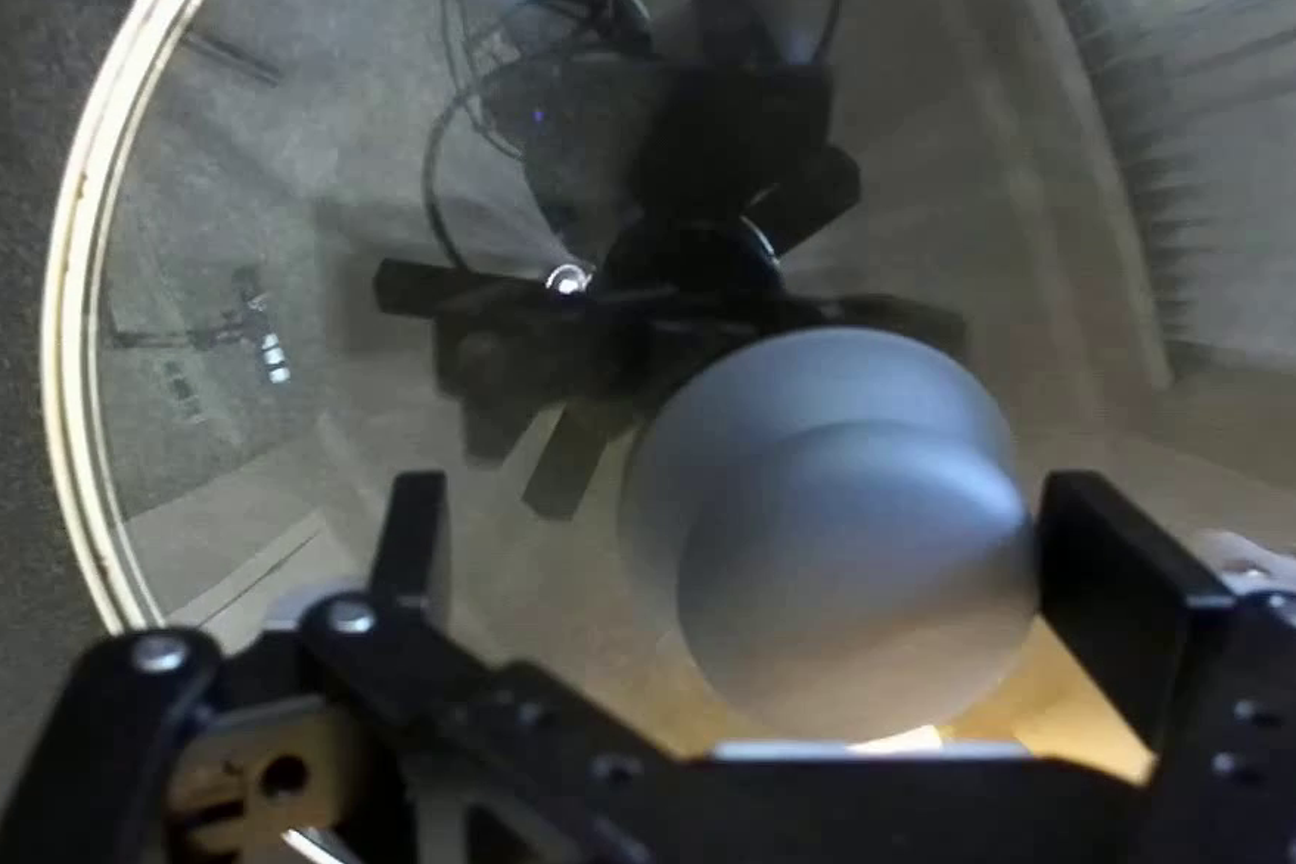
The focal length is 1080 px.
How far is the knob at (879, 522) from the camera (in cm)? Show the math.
Actual size ≈ 5.5 cm
Edge pixels: (649, 583), (1018, 487)
Apparent size = √((1018 − 649)² + (583 − 487)²) = 381 px
Depth = focal length × actual size / apparent size = 1080 × 5.5 / 381 = 15.6 cm
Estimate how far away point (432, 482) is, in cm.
15.0
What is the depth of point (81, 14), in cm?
18.4
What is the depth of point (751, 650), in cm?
15.7
